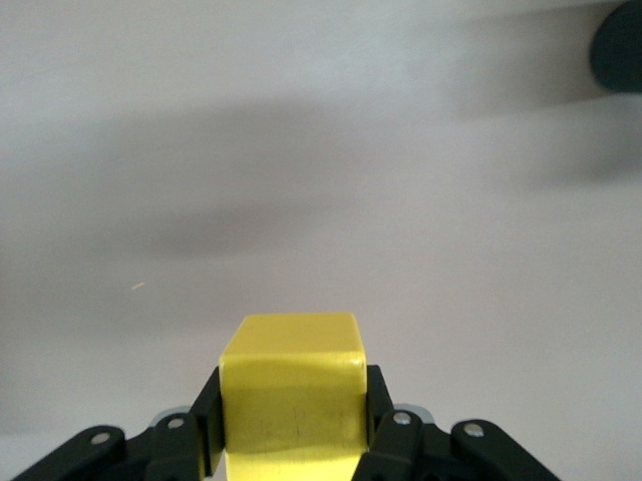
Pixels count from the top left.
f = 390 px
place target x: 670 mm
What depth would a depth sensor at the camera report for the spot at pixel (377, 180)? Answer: I'd say 47.3 centimetres.
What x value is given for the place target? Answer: 670 mm
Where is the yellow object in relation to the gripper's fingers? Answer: The yellow block is between the two black gripper fingers.
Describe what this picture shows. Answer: A black two-fingered gripper has a yellow block between its fingers above a plain pale grey surface, with part of a dark rounded object at the upper right edge.
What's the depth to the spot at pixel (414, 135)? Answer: Estimated at 45.4 centimetres.
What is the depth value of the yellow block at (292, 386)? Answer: Its depth is about 14.0 centimetres.
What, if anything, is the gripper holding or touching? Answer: A yellow block
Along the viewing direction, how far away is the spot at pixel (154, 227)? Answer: The spot at pixel (154, 227) sits about 48.7 centimetres away.
